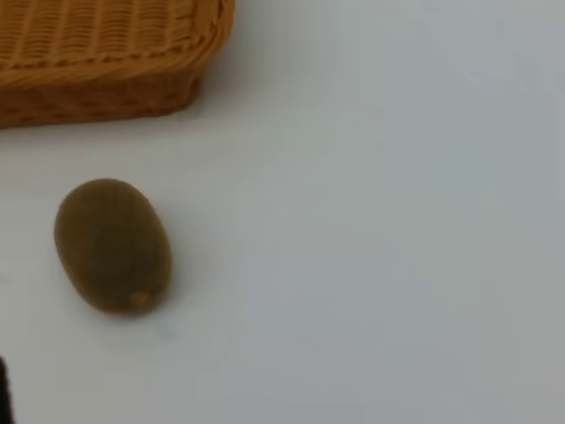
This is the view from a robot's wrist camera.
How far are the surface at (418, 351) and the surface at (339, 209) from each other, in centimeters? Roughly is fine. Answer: 10 cm
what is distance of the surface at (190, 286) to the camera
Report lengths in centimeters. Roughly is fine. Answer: 46 cm
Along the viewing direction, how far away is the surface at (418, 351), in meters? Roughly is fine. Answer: 0.42 m
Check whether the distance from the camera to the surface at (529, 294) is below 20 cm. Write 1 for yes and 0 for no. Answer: 0
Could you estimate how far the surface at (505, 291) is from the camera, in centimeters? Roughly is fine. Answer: 44 cm
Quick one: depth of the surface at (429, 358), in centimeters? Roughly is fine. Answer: 42 cm
